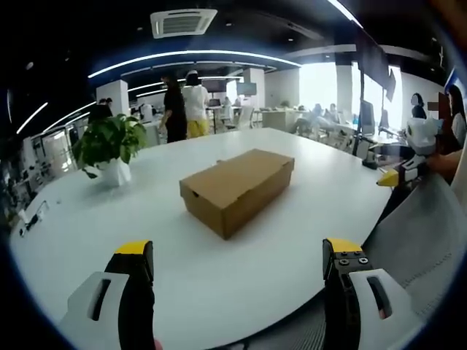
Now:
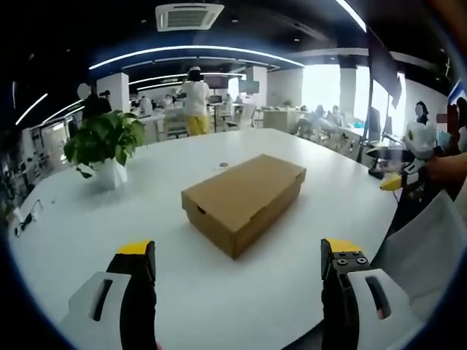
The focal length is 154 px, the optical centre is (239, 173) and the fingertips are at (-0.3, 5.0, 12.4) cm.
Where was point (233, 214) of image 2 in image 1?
[223, 195]
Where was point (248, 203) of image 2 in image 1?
[236, 186]
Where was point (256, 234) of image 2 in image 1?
[248, 216]
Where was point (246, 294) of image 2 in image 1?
[237, 270]
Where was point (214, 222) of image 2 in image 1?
[206, 203]
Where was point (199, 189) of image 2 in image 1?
[195, 178]
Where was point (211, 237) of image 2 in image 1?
[205, 221]
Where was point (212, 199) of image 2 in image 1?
[206, 185]
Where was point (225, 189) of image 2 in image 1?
[218, 177]
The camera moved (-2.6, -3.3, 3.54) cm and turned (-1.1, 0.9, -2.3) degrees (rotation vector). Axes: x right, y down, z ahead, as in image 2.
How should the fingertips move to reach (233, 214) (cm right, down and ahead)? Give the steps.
Match in image 1: (223, 195)
Lens distortion: small
Without the rotation = (223, 195) rotated by (1.1, -0.9, 2.3) degrees = (220, 191)
Shift in y = 191 - 214 = -23 px
Pixels from centre = 191 - 173 = 18 px
Depth = (focal length · move down - pixels from centre · move ahead) / shift = (154 · (-3.3) - 18 · 3.54) / (-23) = (-508.2 - 63.72) / (-23) = -571.92 / (-23) = 24.9 cm
Right of the camera = (x - centre x) · depth / focal length = (233 - 239) · 24.9 / 154 = -1.0 cm
Down from the camera = (y - centre y) · depth / focal length = (214 - 173) · 24.9 / 154 = 6.6 cm
Offset = (right, down, depth) - fingertips = (-1.0, 6.6, 24.9) - (-0.3, 5.0, 12.4) = (-0.7, 1.6, 12.5) cm
Would closing now pinch that exact spot? no
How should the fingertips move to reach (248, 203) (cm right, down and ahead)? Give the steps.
Match in image 1: (236, 186)
Lens distortion: small
Without the rotation = (236, 186) rotated by (1.1, -0.9, 2.3) degrees = (233, 183)
Shift in y = 183 - 203 = -20 px
Pixels from centre = 183 - 173 = 10 px
Depth = (focal length · move down - pixels from centre · move ahead) / shift = (154 · (-3.3) - 10 · 3.54) / (-20) = (-508.2 - 35.4) / (-20) = -543.6 / (-20) = 27.2 cm
Right of the camera = (x - centre x) · depth / focal length = (248 - 239) · 27.2 / 154 = 1.6 cm
Down from the camera = (y - centre y) · depth / focal length = (203 - 173) · 27.2 / 154 = 5.3 cm
Offset = (right, down, depth) - fingertips = (1.6, 5.3, 27.2) - (-0.3, 5.0, 12.4) = (1.9, 0.3, 14.8) cm
Would closing now pinch that exact spot? no
